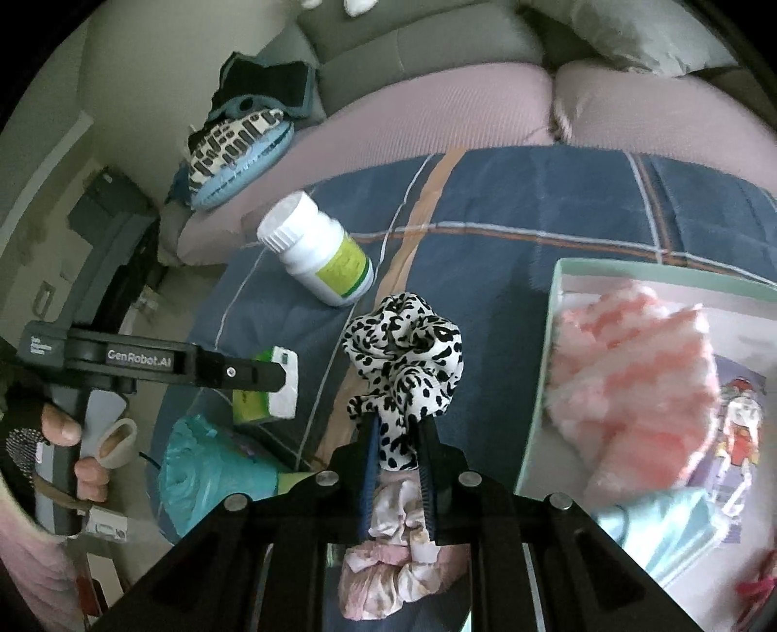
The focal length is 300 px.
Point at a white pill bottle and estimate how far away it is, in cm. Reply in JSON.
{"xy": [315, 248], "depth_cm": 21.2}
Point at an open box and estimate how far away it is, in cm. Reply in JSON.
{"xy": [554, 311], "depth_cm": 14.1}
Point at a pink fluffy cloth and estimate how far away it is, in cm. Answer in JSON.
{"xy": [626, 379], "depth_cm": 9.4}
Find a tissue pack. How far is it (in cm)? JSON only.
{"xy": [252, 407], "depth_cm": 16.1}
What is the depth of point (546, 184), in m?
0.21
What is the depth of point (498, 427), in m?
0.15
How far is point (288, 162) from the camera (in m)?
0.64
